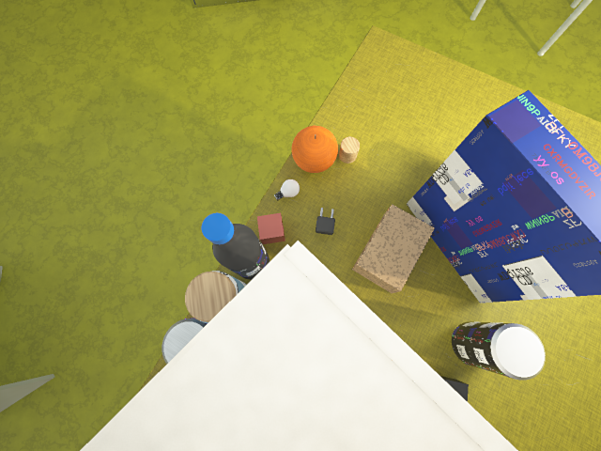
the depth at the cylinder near 348,149? Reply in plain English.
The camera is 56.7 cm from the cylinder near 348,149.
In terms of distance to the camera, which is greater: the box near 393,249 or the can near 500,349? Reply in plain English.
The box is the more distant one.
Please report the distance between the lens and the block near 270,228. Reply in plain English.
Around 53.0 cm.
farther from camera: point 35,252 or point 546,272? Reply in plain English.
Probably point 35,252.
Which has the larger depth value, point 139,61 or point 404,244? Reply in plain English.
That's point 139,61.
